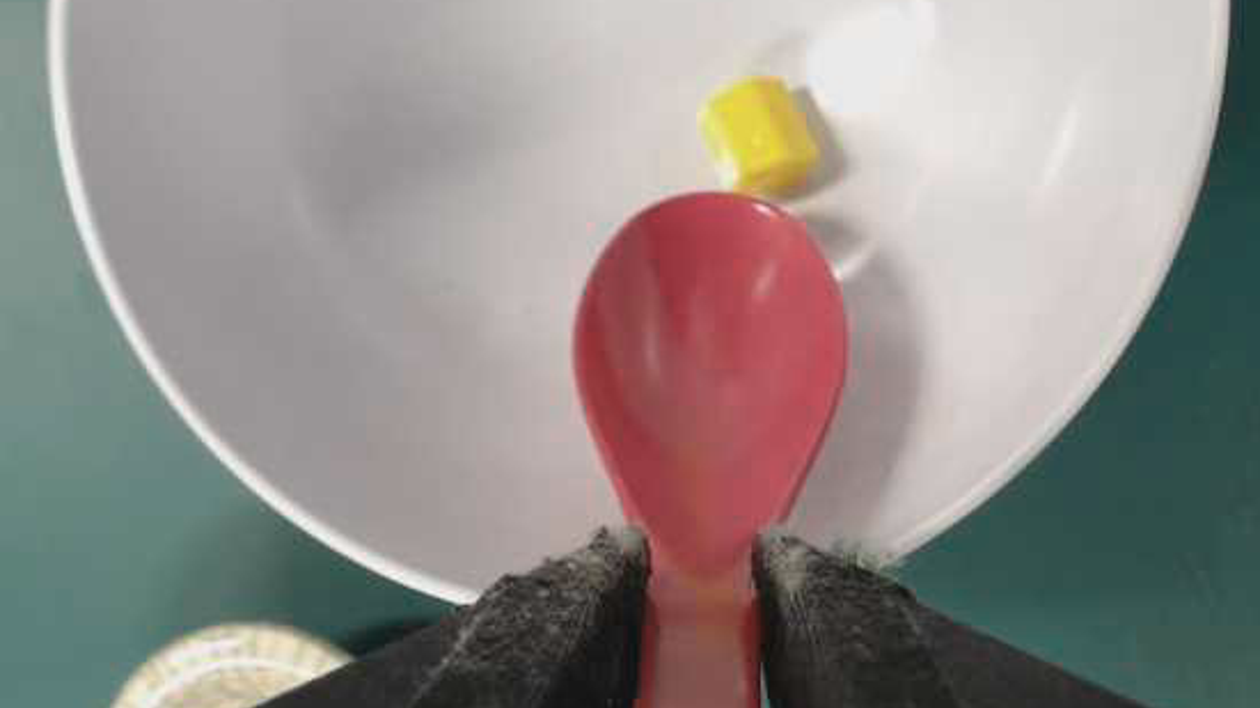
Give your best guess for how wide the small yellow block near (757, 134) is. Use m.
0.015 metres
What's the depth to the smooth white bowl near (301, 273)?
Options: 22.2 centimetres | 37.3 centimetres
22.2 centimetres
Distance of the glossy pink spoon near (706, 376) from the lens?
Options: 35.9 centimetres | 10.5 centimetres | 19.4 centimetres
19.4 centimetres
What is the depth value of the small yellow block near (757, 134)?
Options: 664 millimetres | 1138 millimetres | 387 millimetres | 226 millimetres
226 millimetres
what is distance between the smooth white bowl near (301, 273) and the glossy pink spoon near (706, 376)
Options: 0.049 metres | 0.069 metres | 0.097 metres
0.069 metres
